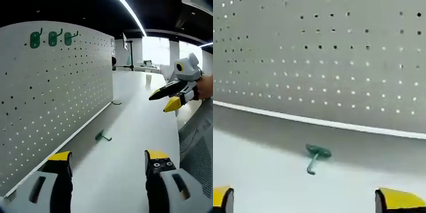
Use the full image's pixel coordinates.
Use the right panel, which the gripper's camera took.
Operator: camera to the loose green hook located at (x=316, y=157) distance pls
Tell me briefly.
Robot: The distance from the camera to the loose green hook located at (x=316, y=157) is 31.3 centimeters.
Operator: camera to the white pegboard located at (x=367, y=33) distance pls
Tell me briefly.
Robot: The distance from the camera to the white pegboard located at (x=367, y=33) is 27.8 centimeters.
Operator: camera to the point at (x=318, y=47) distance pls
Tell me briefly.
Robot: The distance from the camera to the point at (x=318, y=47) is 32.1 centimeters.
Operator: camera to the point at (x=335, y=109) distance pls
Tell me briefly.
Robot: The distance from the camera to the point at (x=335, y=109) is 37.1 centimeters.
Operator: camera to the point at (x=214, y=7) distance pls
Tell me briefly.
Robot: The distance from the camera to the point at (x=214, y=7) is 36.0 centimeters.
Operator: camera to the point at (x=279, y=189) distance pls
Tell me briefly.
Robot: The distance from the camera to the point at (x=279, y=189) is 26.8 centimeters.
